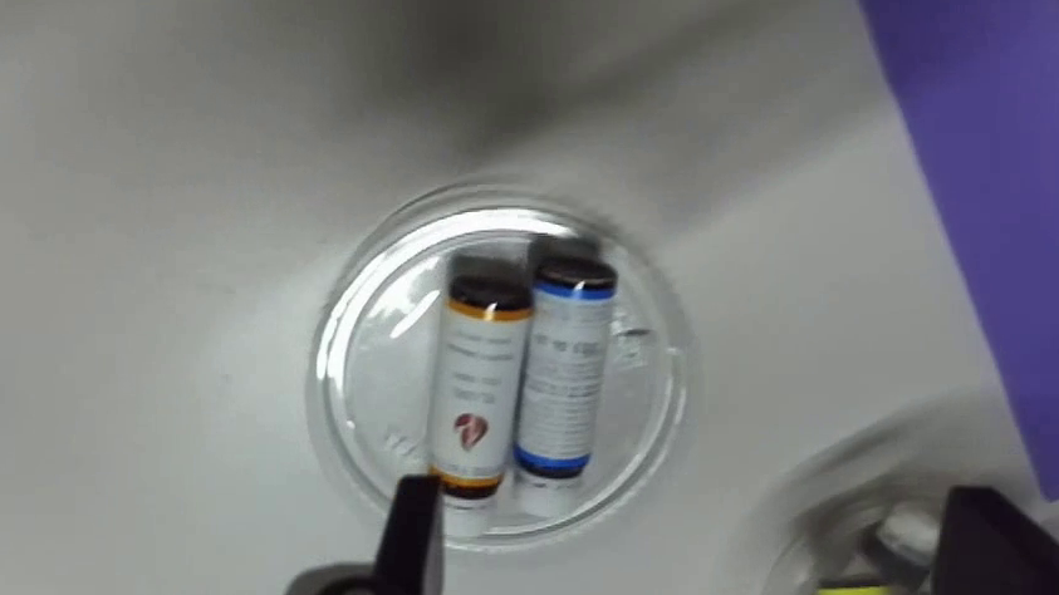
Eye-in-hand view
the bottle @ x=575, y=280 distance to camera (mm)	257
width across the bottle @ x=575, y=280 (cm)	2.3
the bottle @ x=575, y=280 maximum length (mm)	85
